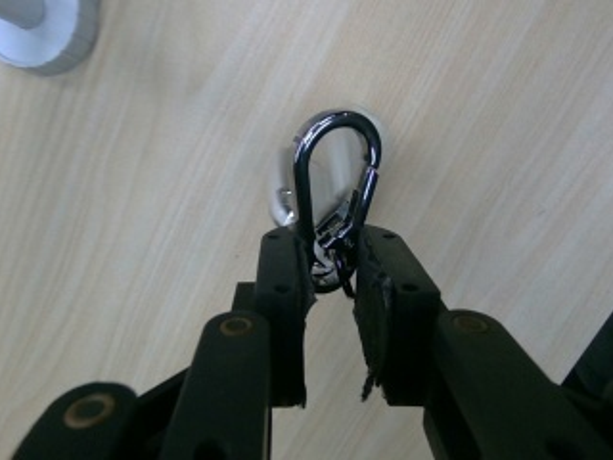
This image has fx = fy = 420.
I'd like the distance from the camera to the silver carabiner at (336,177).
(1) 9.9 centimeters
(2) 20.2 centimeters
2
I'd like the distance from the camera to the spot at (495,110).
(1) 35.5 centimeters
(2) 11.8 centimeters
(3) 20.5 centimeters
3
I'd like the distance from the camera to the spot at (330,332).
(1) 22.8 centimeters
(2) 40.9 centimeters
1
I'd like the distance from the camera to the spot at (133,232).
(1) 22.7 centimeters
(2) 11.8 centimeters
1
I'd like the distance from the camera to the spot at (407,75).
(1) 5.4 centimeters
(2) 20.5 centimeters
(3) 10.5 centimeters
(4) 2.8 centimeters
2
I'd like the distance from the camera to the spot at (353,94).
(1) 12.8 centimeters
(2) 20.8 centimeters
2
